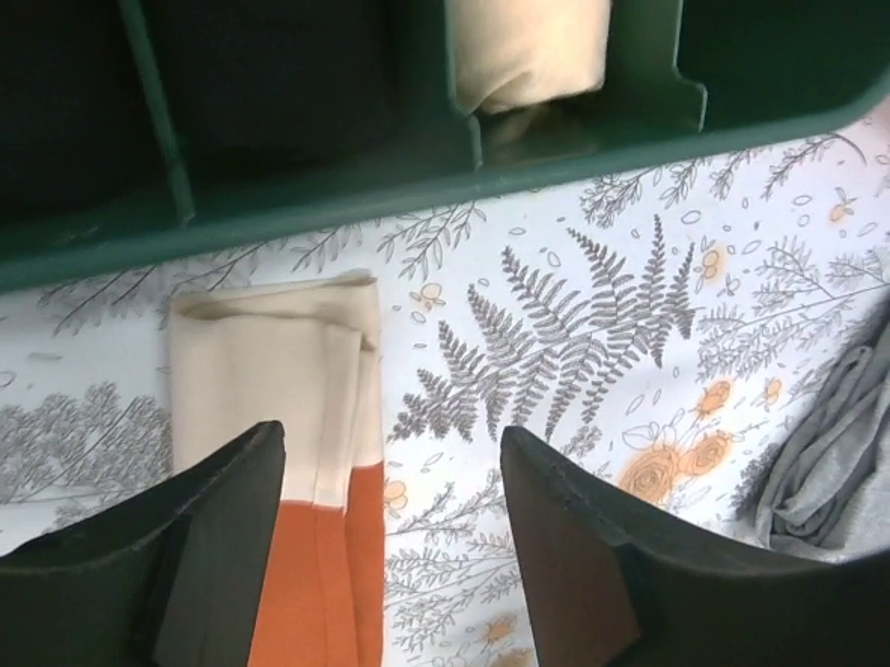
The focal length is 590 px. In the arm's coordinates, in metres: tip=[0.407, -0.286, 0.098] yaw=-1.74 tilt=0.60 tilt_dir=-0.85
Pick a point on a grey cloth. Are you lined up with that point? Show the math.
Grey cloth: at (824, 503)
Going straight down, the gripper lands at: (313, 340)
Error right in the picture: about 0.290 m
Error up in the picture: about -0.135 m
Picture right, in the arm's axes = (cos(yaw), sin(yaw)) = (cos(-1.74), sin(-1.74)) = (-0.168, -0.986)
Picture up, in the arm's axes = (-sin(yaw), cos(yaw)) = (0.986, -0.168)
Move = error right * picture right + error up * picture up = 0.290 * (-0.168, -0.986) + (-0.135) * (0.986, -0.168) = (-0.182, -0.263) m
Target = tip + move = (0.407, -0.286) + (-0.182, -0.263) = (0.225, -0.549) m
Length of the move = sqrt((-0.182)^2 + (-0.263)^2) = 0.320 m
Lined up (within 0.02 m)? 0.320 >= 0.02, so no
